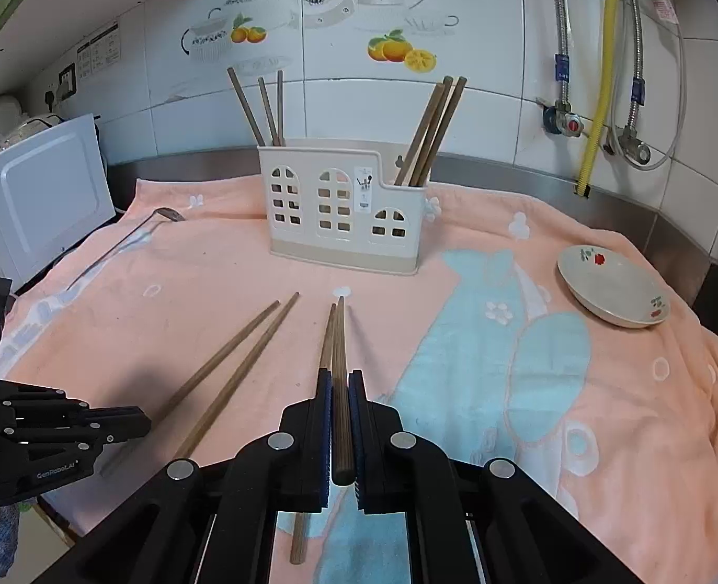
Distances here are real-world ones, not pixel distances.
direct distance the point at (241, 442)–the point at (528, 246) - 45.5 centimetres
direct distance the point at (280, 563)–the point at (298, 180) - 34.7 centimetres
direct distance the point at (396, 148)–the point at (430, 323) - 20.1 centimetres
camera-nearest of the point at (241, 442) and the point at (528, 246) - The point at (241, 442)
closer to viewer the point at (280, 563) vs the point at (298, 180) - The point at (280, 563)
